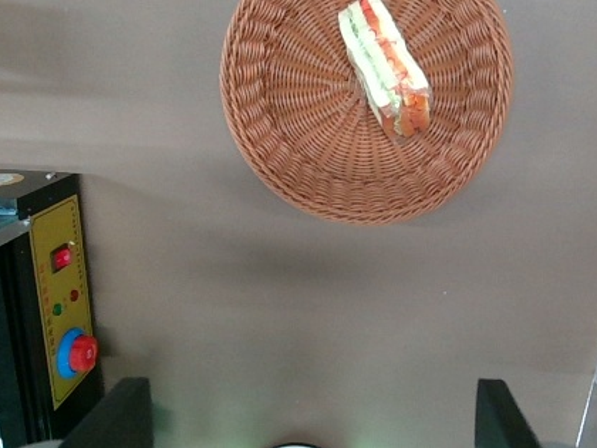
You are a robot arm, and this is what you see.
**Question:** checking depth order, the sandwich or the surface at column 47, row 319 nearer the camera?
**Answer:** The sandwich, it seems.

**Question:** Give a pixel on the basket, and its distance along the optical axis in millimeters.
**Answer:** column 286, row 104, 606 millimeters

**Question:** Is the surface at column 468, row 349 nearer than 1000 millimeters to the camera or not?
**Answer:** Yes.

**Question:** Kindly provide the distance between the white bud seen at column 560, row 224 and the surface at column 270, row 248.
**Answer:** There isn't a white bud in this view.

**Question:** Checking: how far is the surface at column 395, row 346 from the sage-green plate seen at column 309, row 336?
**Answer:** I can't see the sage-green plate here.

